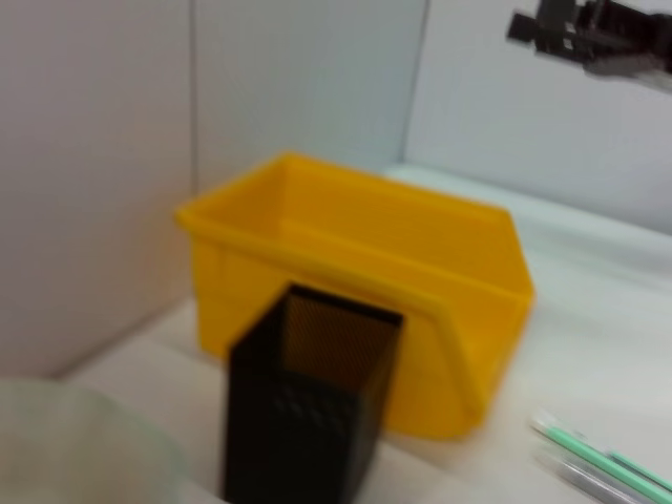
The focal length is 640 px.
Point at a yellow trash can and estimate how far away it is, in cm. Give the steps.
Position in the image: (435, 257)
Edge pixels: (193, 251), (517, 338)
Span in the image = √((517 - 193)² + (338 - 251)²) = 335 px
Physical span ≈ 23.6 cm
Distance = focal length × physical span / span in the image = 640 × 23.6 / 335 = 45.1 cm
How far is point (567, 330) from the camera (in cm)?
54.8
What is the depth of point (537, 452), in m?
0.42
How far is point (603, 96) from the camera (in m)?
0.73
